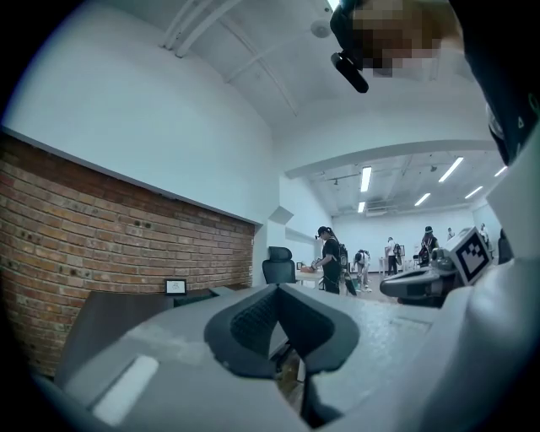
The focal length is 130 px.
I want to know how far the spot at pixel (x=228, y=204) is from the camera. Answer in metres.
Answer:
~1.064 m.
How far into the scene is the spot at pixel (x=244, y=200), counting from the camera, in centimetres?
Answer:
~123.2 cm.
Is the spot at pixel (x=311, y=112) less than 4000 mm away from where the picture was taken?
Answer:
Yes.
